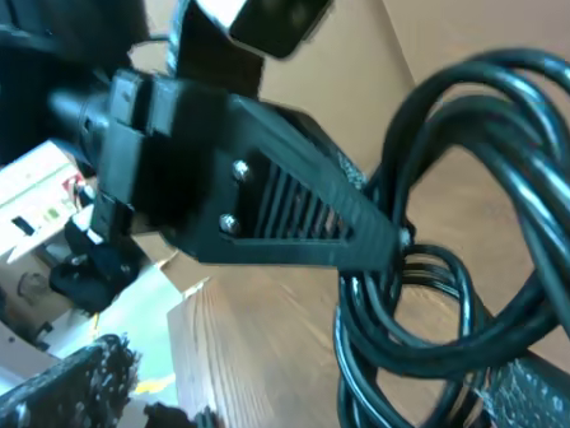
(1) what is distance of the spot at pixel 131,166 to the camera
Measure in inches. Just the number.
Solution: 5.8
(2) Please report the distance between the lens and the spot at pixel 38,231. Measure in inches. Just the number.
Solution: 143.1
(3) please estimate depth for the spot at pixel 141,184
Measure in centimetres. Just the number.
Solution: 15.2
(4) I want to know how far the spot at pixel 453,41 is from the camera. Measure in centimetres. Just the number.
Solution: 79.5
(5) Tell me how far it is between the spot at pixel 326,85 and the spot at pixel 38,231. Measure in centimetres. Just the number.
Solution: 343.8
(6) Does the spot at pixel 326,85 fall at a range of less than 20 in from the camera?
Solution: No
